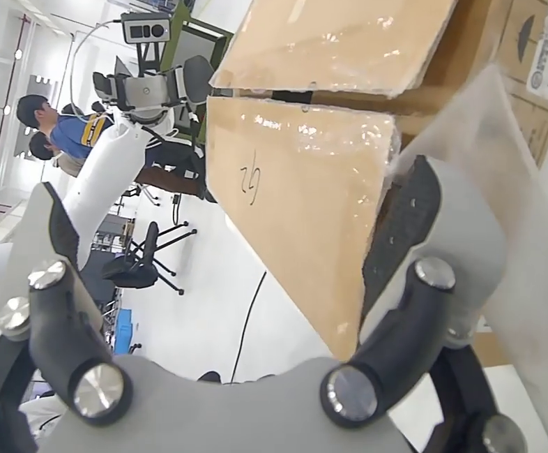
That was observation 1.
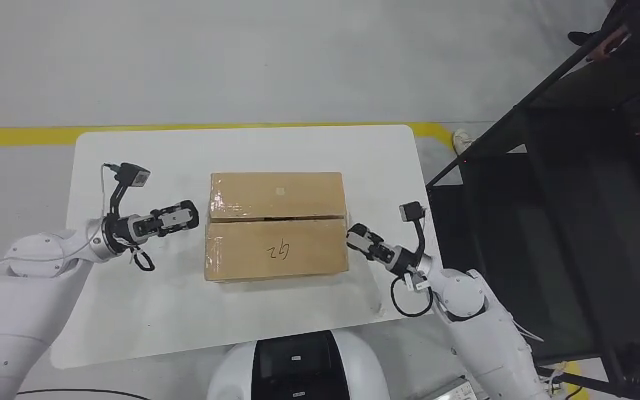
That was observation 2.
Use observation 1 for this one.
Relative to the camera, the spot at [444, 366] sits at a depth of 0.09m.
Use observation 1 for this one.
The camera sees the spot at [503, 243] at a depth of 0.08m.
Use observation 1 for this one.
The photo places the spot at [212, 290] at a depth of 2.50m.
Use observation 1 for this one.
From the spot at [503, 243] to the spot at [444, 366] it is 0.03m.
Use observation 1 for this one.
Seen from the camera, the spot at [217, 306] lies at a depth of 2.40m.
